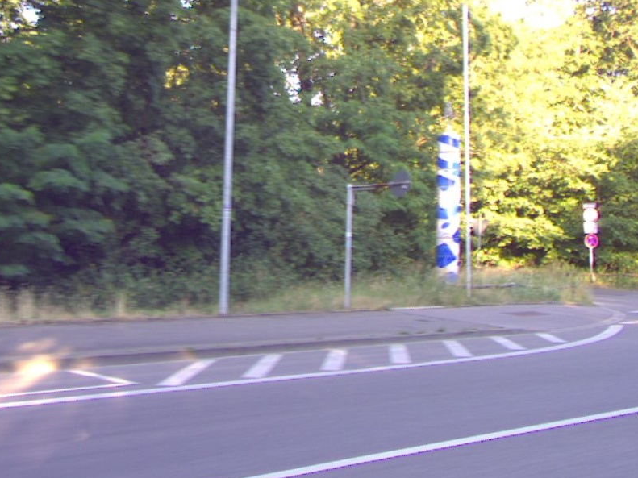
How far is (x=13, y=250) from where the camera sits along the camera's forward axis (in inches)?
609

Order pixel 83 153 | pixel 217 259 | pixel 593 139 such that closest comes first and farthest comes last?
1. pixel 83 153
2. pixel 217 259
3. pixel 593 139

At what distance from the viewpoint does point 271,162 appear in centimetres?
2002

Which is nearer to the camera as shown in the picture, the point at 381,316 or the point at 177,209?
the point at 381,316

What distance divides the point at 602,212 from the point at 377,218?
16.4 meters

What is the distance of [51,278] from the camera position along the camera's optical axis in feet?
55.3

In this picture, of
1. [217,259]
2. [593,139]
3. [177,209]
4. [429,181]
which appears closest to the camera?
[177,209]

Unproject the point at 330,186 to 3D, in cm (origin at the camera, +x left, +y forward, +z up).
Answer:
(-26, 2458, 152)

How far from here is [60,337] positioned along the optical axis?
39.8ft

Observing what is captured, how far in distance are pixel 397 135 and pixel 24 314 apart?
60.0 feet

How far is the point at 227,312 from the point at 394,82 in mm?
15109

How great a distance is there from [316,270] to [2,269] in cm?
940

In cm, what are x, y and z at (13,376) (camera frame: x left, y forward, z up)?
(379, 940, -165)

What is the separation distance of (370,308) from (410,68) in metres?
16.6

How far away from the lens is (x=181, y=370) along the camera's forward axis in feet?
33.0

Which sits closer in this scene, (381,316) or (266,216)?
(381,316)

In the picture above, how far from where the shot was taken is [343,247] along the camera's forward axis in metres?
23.6

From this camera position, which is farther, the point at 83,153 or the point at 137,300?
the point at 137,300

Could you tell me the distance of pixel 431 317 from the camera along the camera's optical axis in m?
17.8

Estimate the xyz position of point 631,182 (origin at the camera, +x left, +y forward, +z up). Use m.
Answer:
(-13.82, 39.78, 2.47)

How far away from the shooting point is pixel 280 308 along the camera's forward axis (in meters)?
17.9

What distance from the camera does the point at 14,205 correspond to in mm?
14757

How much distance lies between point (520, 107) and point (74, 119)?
1190 inches
